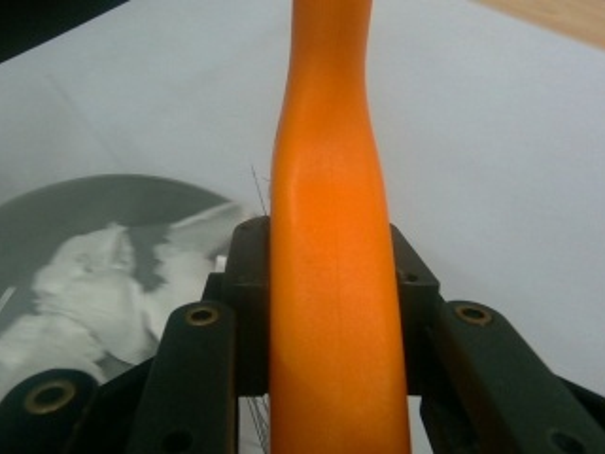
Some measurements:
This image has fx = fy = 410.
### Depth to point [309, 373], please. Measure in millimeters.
About 69 millimeters.

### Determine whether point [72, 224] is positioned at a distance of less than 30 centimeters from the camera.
Yes.

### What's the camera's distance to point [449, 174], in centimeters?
About 24.6 centimeters.

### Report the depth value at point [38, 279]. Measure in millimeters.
About 216 millimeters.

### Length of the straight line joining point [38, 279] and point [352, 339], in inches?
About 8.3 inches.

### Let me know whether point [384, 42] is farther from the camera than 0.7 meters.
No.

